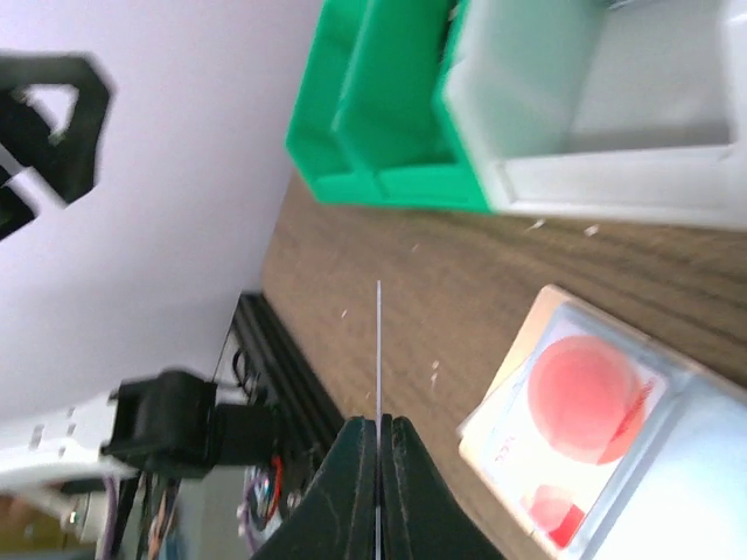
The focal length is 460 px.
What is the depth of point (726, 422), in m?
0.153
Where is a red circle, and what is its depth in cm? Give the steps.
Position in the image: (587, 411)
Opposite edges: (531, 371), (641, 426)
Size in the image = sqrt((641 - 531)^2 + (426 - 371)^2) = 123 px
Real size: about 5.5 cm
Depth = focal length * real size / size in the image = 460 * 5.5 / 123 = 20.6 cm
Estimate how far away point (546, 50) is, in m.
0.218
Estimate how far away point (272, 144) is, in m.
0.672
